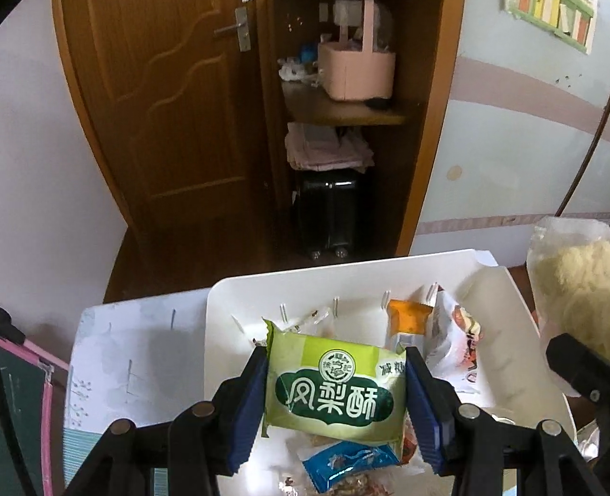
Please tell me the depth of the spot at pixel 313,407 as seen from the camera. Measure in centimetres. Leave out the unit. 9.3
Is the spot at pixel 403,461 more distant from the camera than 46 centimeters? no
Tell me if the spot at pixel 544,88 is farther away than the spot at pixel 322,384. yes
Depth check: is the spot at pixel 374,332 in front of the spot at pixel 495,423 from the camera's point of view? no
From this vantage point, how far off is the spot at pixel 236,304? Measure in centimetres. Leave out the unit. 29.8
